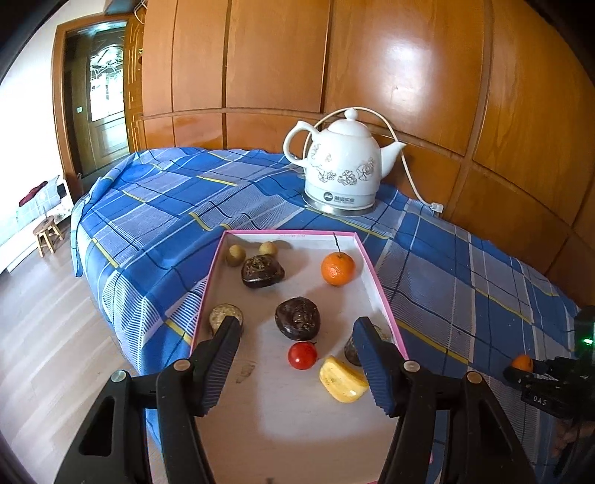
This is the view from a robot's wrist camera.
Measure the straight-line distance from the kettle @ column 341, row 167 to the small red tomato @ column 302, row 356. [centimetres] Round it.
31 cm
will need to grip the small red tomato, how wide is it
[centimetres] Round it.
3 cm
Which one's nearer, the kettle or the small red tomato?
the small red tomato
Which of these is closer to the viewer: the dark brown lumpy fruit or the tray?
the tray
